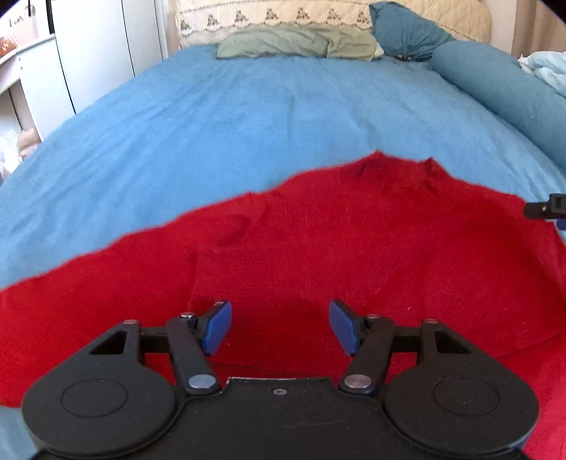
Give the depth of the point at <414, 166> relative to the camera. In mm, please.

approximately 261 millimeters

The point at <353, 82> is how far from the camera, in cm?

approximately 52.5 centimeters

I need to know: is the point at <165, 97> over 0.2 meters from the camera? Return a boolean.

true

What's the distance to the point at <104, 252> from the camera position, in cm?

approximately 19.1 centimeters

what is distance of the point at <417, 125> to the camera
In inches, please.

approximately 14.4 inches

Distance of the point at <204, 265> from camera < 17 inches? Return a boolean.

true

